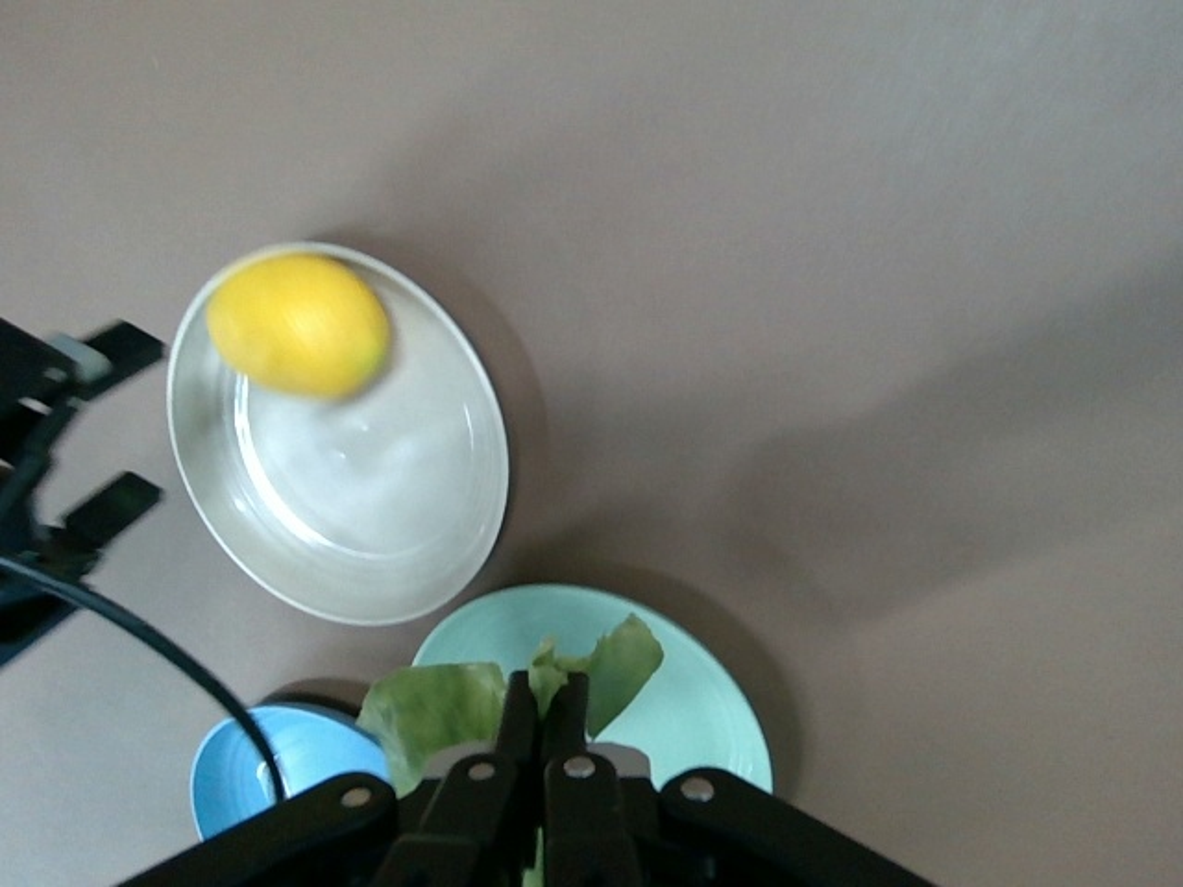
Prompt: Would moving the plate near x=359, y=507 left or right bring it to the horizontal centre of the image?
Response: right

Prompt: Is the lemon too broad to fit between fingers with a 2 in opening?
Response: yes

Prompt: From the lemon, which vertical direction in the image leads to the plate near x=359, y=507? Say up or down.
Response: down

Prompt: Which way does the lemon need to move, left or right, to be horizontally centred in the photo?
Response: right

